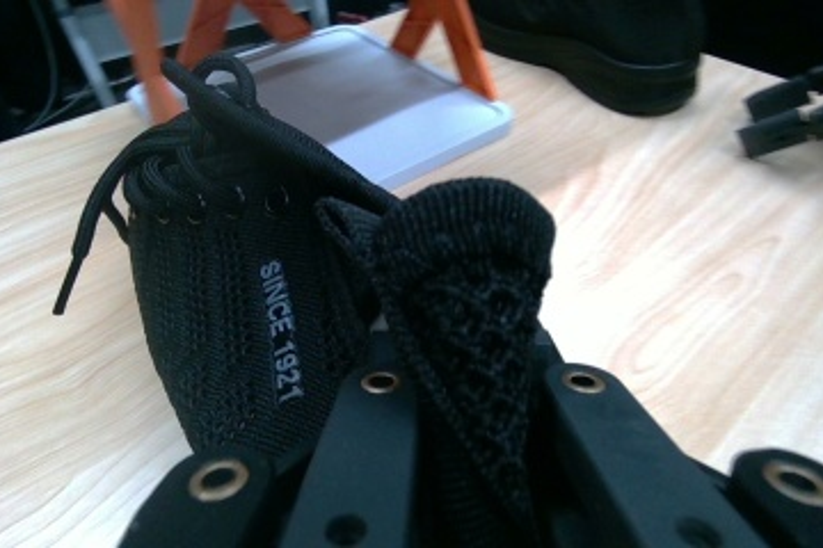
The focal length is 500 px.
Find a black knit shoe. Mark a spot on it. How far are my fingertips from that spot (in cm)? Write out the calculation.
Where the fingertips would meet: at (447, 307), depth ≈ 11.4 cm
Black knit shoe: at (620, 44), depth ≈ 40.2 cm
Ahead = object depth − fingertip depth = 40.2 − 11.4 = 28.8 cm
Right of the fingertips ≈ 16.6 cm
Down from the fingertips ≈ -19.5 cm
Total distance = √(ahead² + right² + down²) = √(28.8² + 16.6² + (-19.5)²) = 38.5 cm
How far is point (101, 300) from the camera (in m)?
0.290
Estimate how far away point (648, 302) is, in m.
0.281
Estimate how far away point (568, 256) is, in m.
0.307
